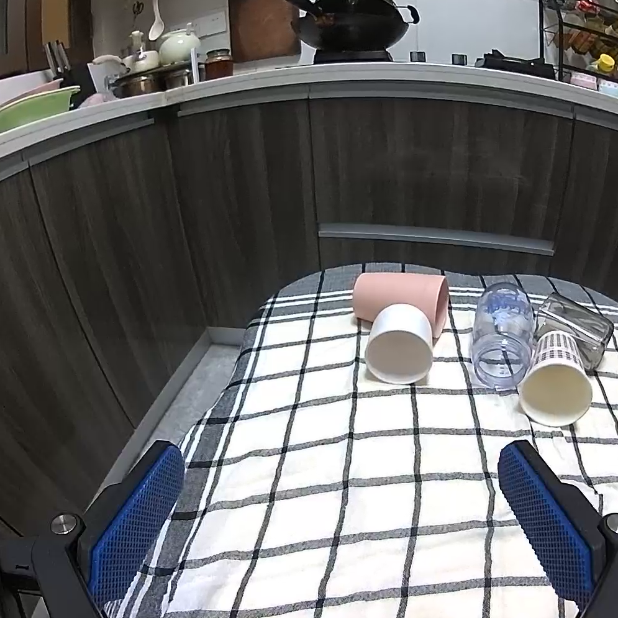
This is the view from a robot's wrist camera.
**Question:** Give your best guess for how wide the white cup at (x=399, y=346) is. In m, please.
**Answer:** 0.063m

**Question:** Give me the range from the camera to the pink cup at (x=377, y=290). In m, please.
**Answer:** 0.445m

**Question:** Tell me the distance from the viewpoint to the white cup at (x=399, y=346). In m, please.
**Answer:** 0.371m

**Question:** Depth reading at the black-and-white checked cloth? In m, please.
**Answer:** 0.243m

